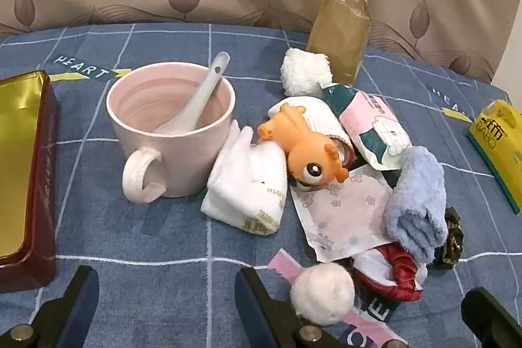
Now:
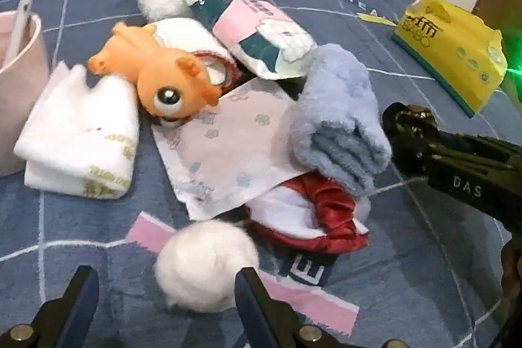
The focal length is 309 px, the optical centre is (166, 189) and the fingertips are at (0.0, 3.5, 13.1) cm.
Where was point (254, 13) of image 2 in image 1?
[372, 109]
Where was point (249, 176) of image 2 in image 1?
[357, 238]
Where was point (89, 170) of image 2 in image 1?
[258, 213]
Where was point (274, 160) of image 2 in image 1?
[373, 231]
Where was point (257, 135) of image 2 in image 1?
[366, 211]
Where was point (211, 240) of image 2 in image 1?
[332, 276]
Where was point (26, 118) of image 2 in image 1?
[214, 161]
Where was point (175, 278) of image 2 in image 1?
[306, 297]
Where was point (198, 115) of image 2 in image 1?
[327, 186]
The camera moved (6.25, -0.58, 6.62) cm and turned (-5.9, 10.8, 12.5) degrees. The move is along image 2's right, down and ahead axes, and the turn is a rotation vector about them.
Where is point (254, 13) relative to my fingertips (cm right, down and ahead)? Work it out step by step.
Same point in image 1: (372, 109)
Lens distortion: significant, but it mostly cancels in the depth
Corrected for the turn = (372, 109) rotated by (5.9, -10.8, -12.5) degrees = (279, 49)
Disparity in y = 49 - 13 = 36 px
Pixels from centre = 49 - 189 = -140 px
Depth = (focal length · move down - pixels from centre · move ahead) / disparity = (309 · (-0.58) - (-140) · 6.62) / 36 = (-179.22 - (-926.8)) / 36 = 747.58 / 36 = 20.8 cm
Right of the camera ≈ 7.0 cm
Down from the camera ≈ -13.8 cm
From the fingertips = (right, down, depth) - fingertips = (7.0, -13.8, 20.8) - (0.0, 3.5, 13.1) = (7.0, -17.3, 7.7) cm
Would closing now pinch that exact spot? no
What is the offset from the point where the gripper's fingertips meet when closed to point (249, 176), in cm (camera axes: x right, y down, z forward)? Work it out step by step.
Same point in image 1: (357, 238)
Lens distortion: too large to triangulate
Estimated depth ≈ 15.3 cm
Right of the camera = (x - centre x) · depth / focal length = (249 - 166) · 15.3 / 309 = 4.1 cm
Down from the camera = (y - centre y) · depth / focal length = (176 - 189) · 15.3 / 309 = -0.6 cm
From the fingertips = (right, down, depth) - fingertips = (4.1, -0.6, 15.3) - (0.0, 3.5, 13.1) = (4.1, -4.1, 2.2) cm
Would closing now pinch that exact spot? no
